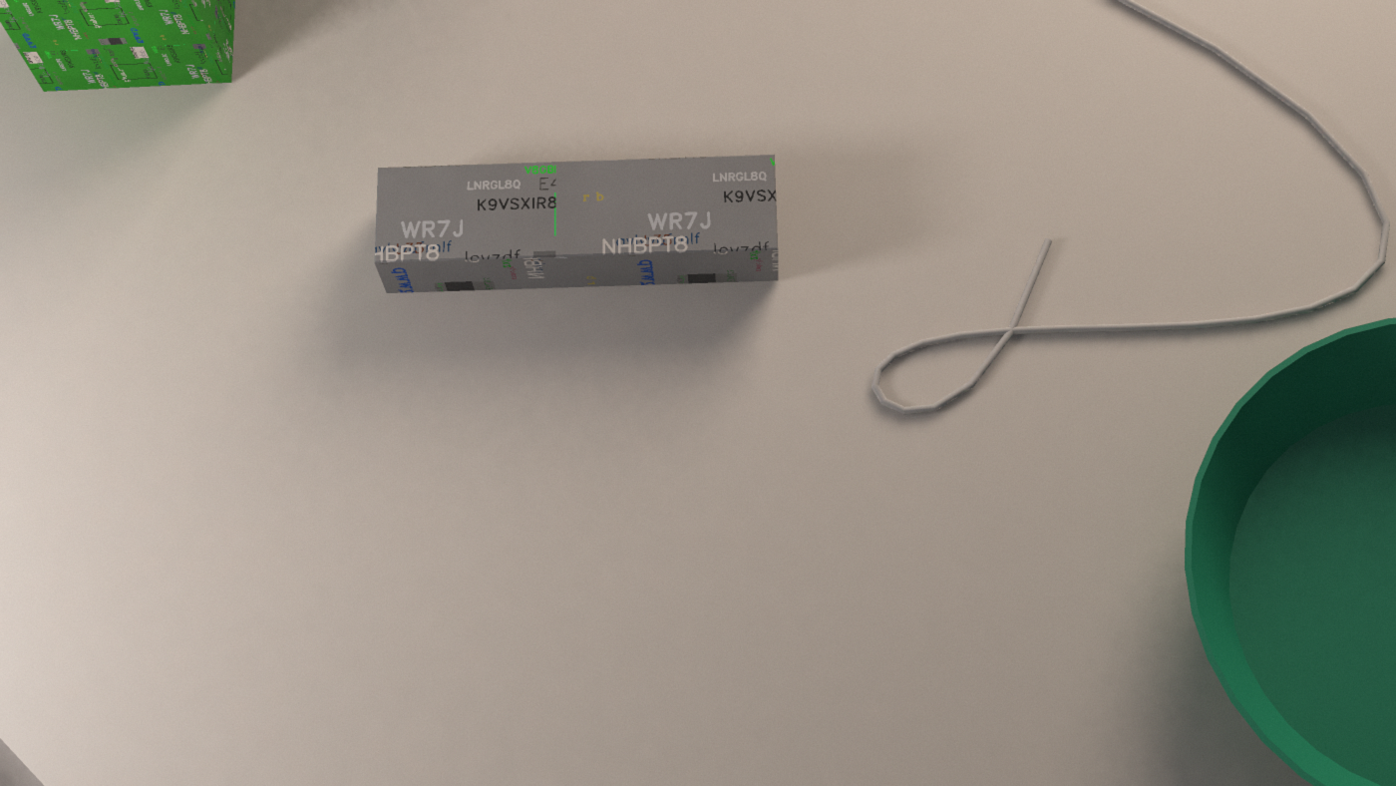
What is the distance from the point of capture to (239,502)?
41.69 inches

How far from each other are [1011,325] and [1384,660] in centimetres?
22.8

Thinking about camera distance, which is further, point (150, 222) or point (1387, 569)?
point (150, 222)

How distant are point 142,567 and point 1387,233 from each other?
2.007 feet

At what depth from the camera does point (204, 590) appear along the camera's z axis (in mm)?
1044

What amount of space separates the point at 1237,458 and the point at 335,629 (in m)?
0.42

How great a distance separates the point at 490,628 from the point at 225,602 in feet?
0.41

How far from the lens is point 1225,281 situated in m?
1.08

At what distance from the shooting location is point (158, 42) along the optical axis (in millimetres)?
1101

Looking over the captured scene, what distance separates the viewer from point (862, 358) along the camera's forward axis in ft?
3.53

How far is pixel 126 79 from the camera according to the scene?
113.3 centimetres

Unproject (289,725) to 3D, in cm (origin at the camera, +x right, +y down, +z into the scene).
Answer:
(-18.4, 15.0, 101.9)

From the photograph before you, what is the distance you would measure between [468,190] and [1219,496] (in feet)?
1.24

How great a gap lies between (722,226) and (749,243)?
1.5cm

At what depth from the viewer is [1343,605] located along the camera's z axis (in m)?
1.02

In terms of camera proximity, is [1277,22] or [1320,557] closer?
[1320,557]

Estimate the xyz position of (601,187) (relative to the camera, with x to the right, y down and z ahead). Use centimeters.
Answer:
(-4.6, -9.8, 107.1)

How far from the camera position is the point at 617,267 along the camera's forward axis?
107.2 centimetres

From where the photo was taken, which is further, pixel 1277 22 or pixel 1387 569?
pixel 1277 22

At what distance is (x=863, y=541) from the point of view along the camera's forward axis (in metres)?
1.04

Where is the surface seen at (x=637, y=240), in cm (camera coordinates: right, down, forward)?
(-2.8, -7.1, 106.0)
